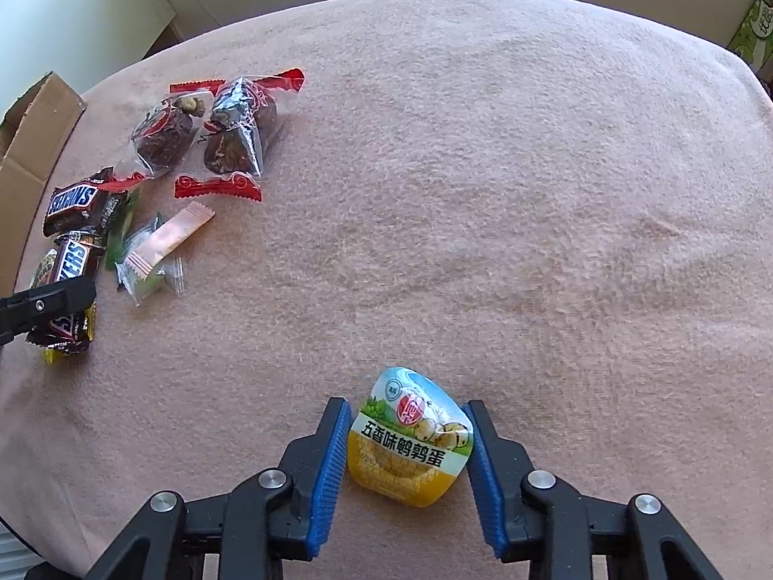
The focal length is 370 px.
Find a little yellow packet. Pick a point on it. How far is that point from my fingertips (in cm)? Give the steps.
Where the fingertips would meet: at (403, 419), depth ~ 12.9 cm
Little yellow packet: at (410, 439), depth ~ 10.1 cm
Ahead = object depth - fingertip depth = 10.1 - 12.9 = -2.8 cm
Right of the fingertips ~ 0.2 cm
Down from the fingertips ~ -0.2 cm
Distance = sqrt(ahead**2 + right**2 + down**2) = sqrt((-2.8)**2 + 0.2**2 + (-0.2)**2) = 2.8 cm
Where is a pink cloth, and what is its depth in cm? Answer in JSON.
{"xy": [553, 207], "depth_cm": 13.5}
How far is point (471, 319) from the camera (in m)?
0.13
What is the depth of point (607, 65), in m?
0.15
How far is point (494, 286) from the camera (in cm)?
13.2
